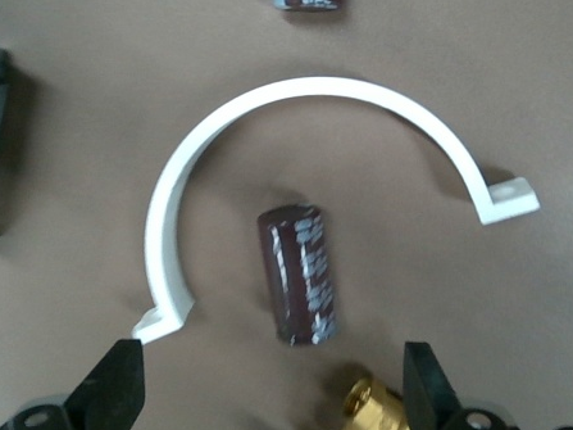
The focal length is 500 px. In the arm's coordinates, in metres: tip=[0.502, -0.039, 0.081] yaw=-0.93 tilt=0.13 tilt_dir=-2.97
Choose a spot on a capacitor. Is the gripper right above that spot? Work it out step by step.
Capacitor: at (300, 272)
Going straight down, the gripper lands at: (289, 292)
Gap right in the picture ≈ 0.005 m
Gap up in the picture ≈ 0.010 m
Picture right, in the arm's axes = (cos(yaw), sin(yaw)) = (cos(-0.93), sin(-0.93)) = (0.598, -0.802)
Picture up, in the arm's axes = (-sin(yaw), cos(yaw)) = (0.802, 0.598)
Move = gap right × picture right + gap up × picture up = 0.005 × (0.598, -0.802) + 0.010 × (0.802, 0.598) = (0.011, 0.002) m
Goal = tip + move = (0.502, -0.039) + (0.011, 0.002) = (0.513, -0.037) m
Distance to move = √(0.011² + 0.002²) = 0.011 m
Lined up (within 0.02 m)? 0.011 < 0.02, so yes
